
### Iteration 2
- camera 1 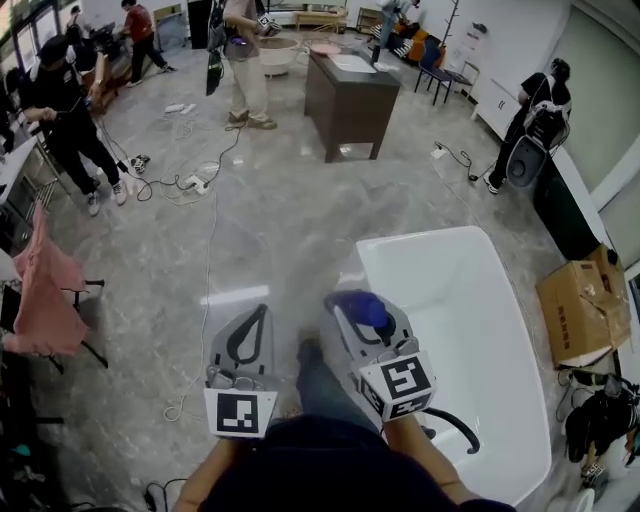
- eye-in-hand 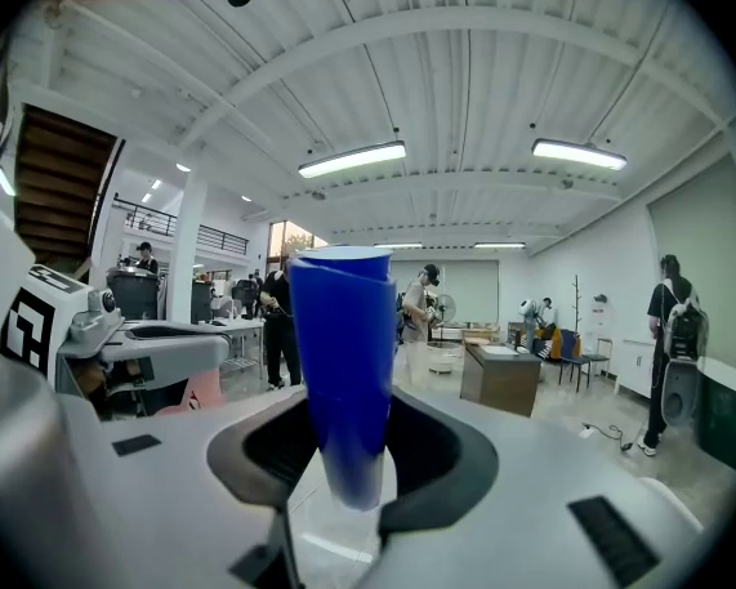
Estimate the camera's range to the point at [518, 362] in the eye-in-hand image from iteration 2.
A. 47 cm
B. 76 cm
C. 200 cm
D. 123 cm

D. 123 cm


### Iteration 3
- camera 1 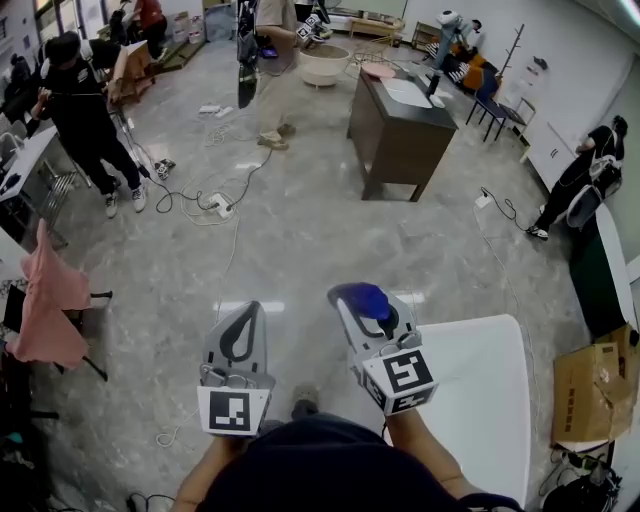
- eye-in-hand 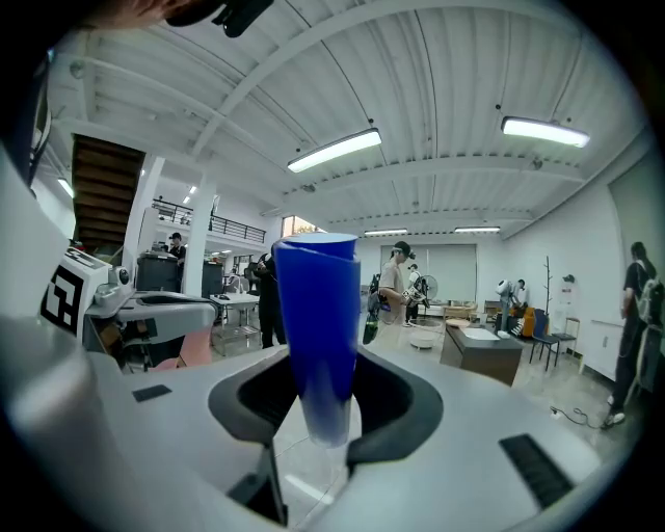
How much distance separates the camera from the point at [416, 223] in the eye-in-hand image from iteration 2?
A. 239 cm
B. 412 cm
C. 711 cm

B. 412 cm

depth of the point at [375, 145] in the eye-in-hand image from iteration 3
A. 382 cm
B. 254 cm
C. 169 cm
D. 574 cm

C. 169 cm

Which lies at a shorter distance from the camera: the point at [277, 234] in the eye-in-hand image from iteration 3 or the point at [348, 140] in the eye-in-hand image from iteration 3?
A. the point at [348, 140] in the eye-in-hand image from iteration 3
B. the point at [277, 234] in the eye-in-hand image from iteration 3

A. the point at [348, 140] in the eye-in-hand image from iteration 3

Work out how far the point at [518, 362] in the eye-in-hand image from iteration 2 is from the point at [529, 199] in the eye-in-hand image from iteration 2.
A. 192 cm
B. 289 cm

B. 289 cm

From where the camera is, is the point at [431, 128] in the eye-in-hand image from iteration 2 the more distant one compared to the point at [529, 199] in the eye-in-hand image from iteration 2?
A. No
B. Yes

A. No

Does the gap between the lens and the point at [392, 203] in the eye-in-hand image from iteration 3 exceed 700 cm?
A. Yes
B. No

B. No

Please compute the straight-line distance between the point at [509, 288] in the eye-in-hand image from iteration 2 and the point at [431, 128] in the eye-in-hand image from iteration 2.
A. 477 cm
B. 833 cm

A. 477 cm

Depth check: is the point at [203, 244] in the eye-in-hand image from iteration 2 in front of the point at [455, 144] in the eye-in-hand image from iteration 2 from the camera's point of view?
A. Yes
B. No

B. No

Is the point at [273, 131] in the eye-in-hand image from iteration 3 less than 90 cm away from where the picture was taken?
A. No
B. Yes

A. No

